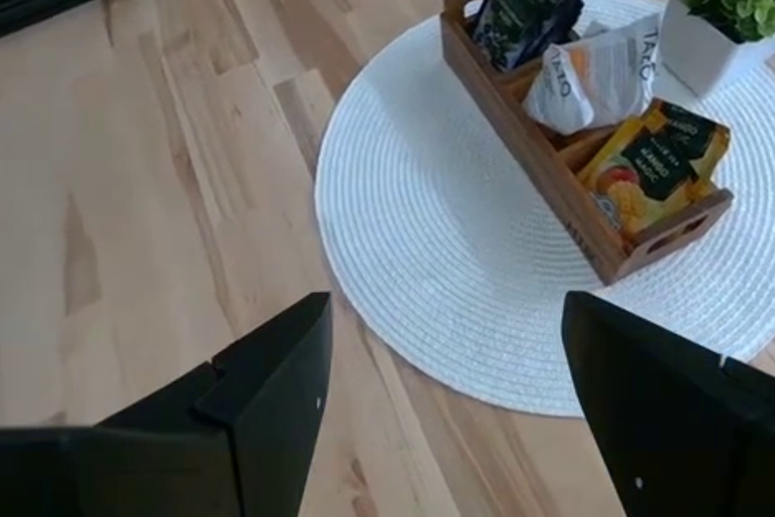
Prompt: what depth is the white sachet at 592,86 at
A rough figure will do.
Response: 37 cm.

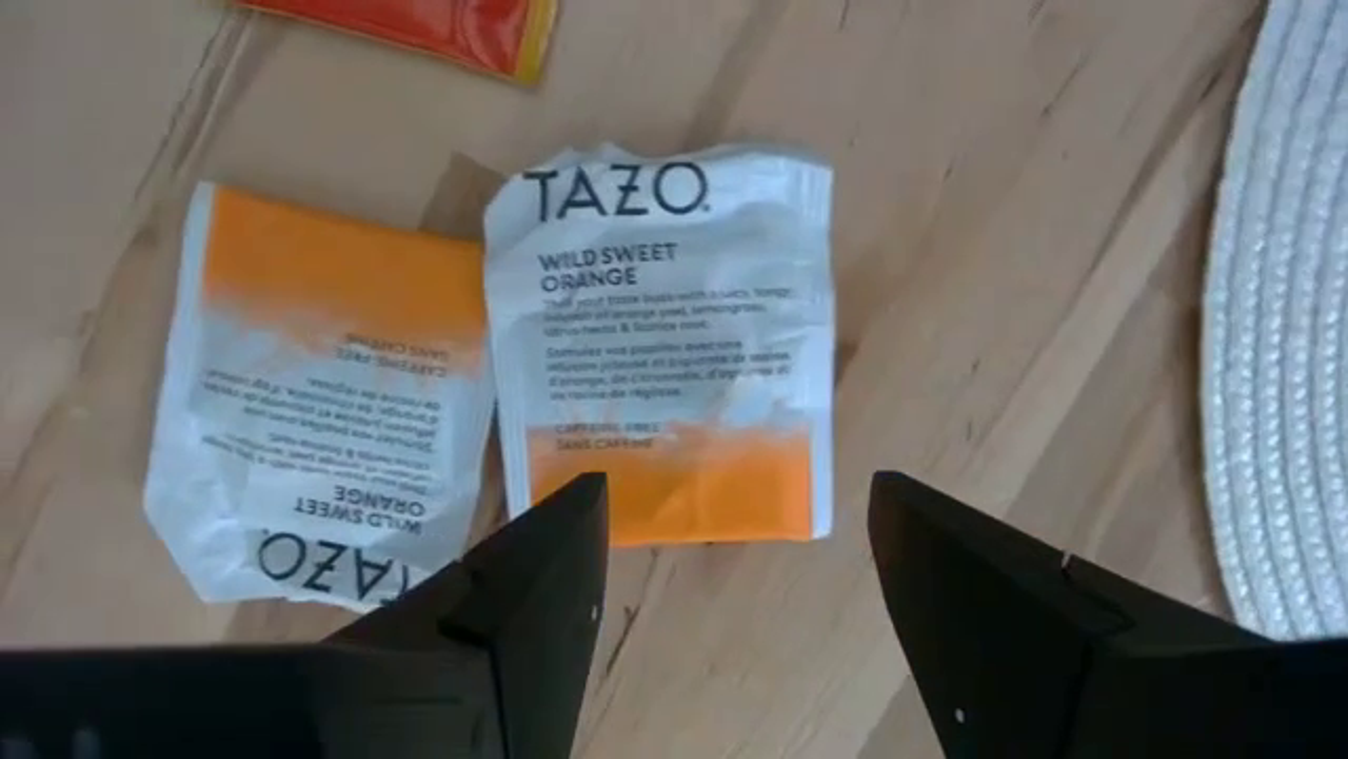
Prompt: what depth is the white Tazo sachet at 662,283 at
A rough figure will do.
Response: 14 cm.

